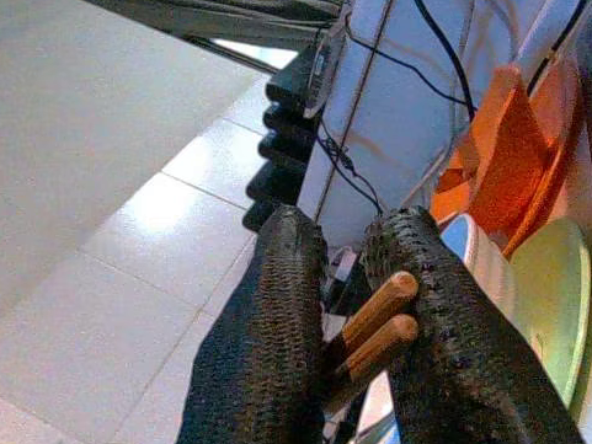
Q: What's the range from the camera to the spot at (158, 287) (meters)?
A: 1.142 meters
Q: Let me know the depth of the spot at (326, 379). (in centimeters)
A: 7.6 centimeters
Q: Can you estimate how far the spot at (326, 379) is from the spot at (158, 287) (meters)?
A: 1.119 meters
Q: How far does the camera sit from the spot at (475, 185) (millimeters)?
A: 346 millimeters
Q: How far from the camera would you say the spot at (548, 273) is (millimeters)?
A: 273 millimeters
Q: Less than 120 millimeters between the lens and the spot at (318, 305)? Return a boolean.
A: true
